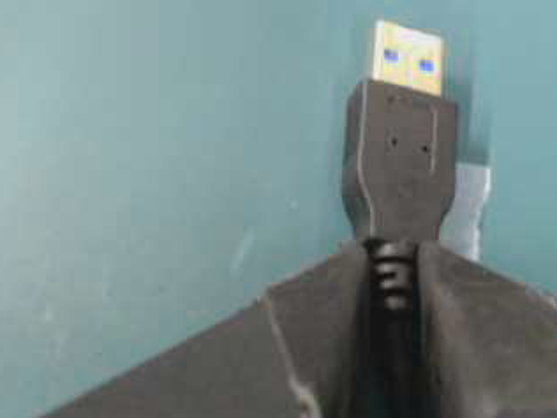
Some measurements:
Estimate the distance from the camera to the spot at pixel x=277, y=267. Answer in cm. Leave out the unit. 16.1
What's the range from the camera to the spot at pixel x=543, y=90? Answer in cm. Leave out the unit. 16.0
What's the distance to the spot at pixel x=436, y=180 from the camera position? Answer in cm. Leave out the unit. 16.1
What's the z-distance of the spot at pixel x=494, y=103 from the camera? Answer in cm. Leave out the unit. 15.9
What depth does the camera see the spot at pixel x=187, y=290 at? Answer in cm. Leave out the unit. 14.7
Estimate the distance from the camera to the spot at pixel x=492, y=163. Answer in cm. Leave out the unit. 15.6
